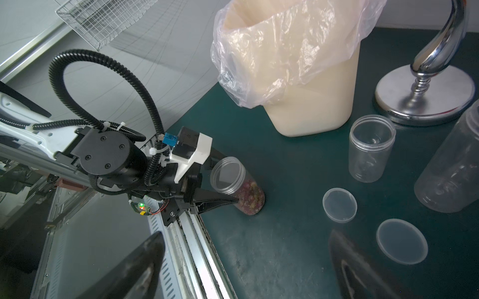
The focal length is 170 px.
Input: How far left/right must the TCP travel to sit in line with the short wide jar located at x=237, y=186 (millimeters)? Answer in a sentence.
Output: The sideways correction needed to align the end effector with the short wide jar located at x=237, y=186 is 15 mm to the left.
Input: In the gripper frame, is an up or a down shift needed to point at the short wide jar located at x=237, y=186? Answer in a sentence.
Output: In the gripper frame, pointing straight at the short wide jar located at x=237, y=186 requires the gripper to move down.
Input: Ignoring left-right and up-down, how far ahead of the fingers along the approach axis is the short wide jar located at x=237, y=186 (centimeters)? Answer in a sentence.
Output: Along where the gripper points, the separation between its tips and the short wide jar located at x=237, y=186 is 15.9 cm.
